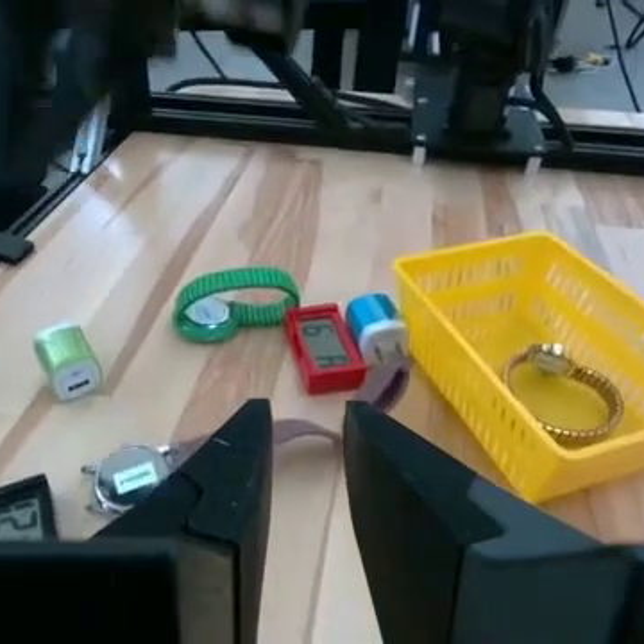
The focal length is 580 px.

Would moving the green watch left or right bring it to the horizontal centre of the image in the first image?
Right.

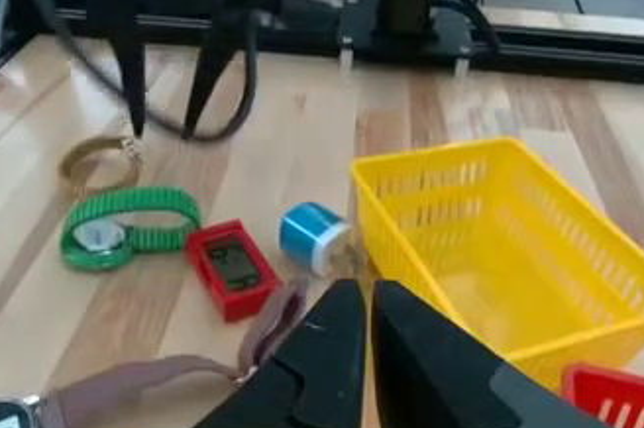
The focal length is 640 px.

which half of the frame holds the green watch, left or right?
Left.

